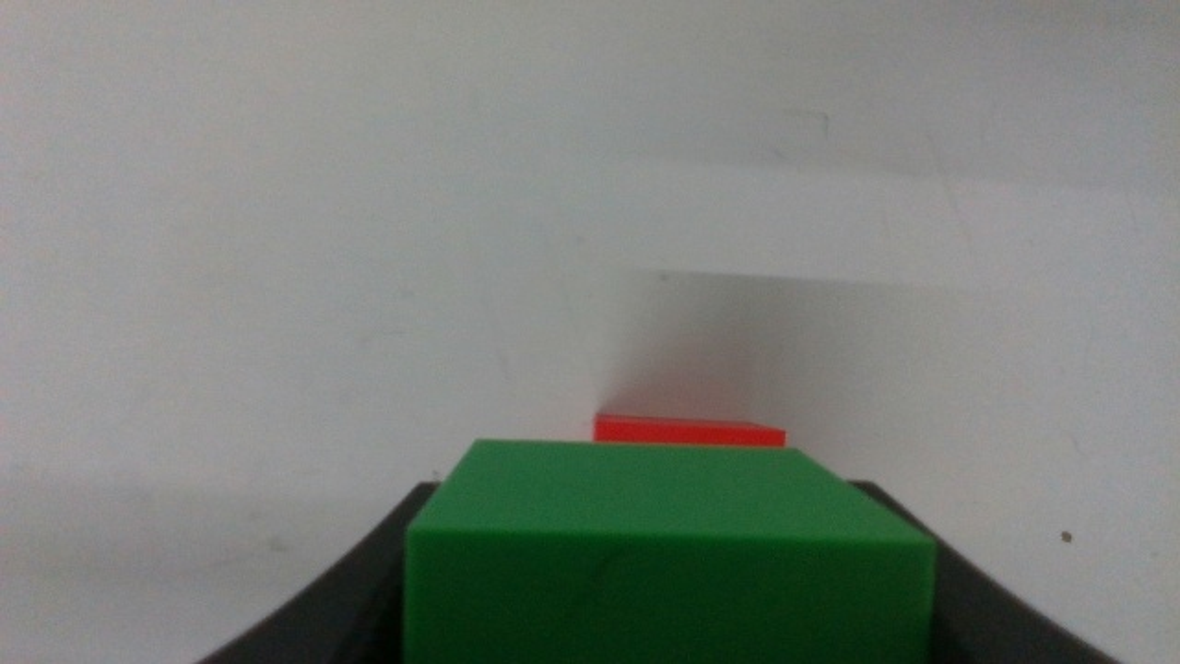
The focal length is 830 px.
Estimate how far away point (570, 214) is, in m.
0.26
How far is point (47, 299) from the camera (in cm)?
25.7
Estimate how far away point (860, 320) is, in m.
0.26
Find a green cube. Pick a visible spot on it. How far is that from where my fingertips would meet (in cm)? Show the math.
Where the fingertips would meet: pixel (636, 552), depth ≈ 11.9 cm
Green cube: pixel (616, 554), depth ≈ 8.7 cm
Ahead = object depth − fingertip depth = 8.7 − 11.9 = -3.2 cm
Right of the fingertips ≈ -0.4 cm
Down from the fingertips ≈ -0.8 cm
Total distance = √(ahead² + right² + down²) = √((-3.2)² + (-0.4)² + (-0.8)²) = 3.3 cm
